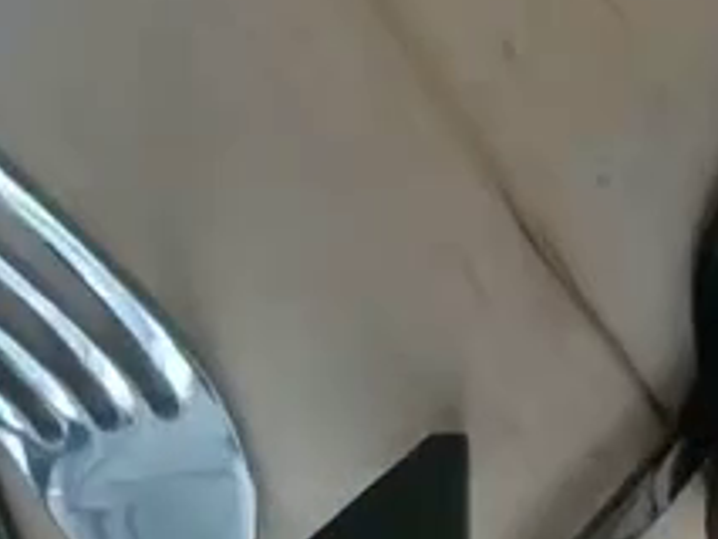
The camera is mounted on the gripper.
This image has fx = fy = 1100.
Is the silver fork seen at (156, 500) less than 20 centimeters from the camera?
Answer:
Yes
